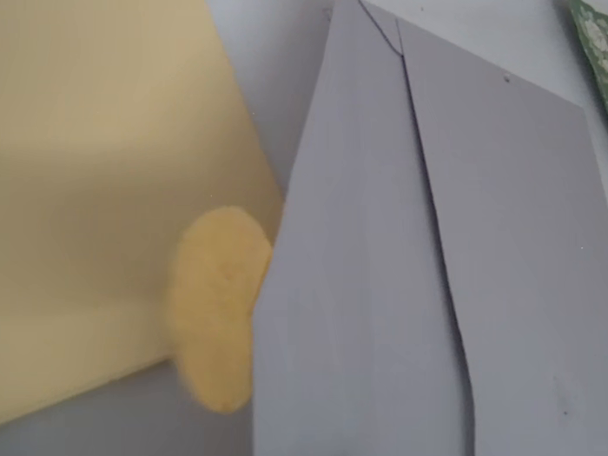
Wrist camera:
### How far is point [582, 24] from where the picture was taken? Report lengths in inches.
It's about 9.5 inches away.

### What's the range from the camera to point [443, 122]? Report lengths in inches.
It's 6.8 inches away.

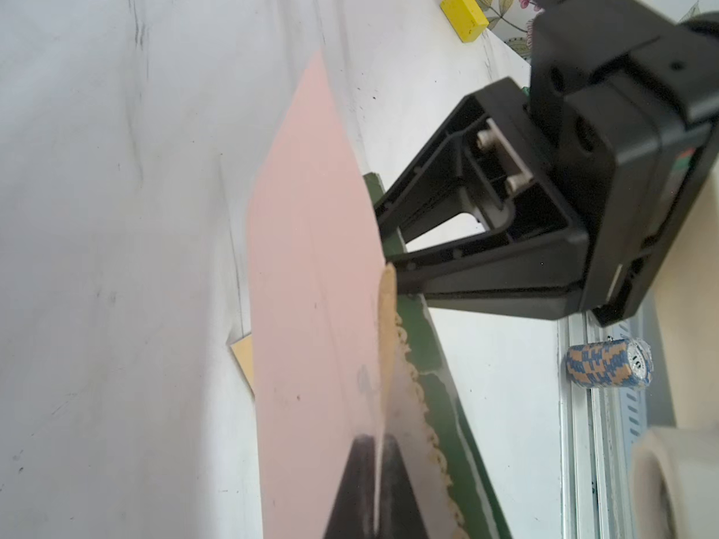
### How far is point [63, 534] from where the picture was taken? Report lengths in inches.
It's about 7.5 inches away.

### What's the range from the camera to point [165, 304]? Report lengths in inches.
It's 9.3 inches away.

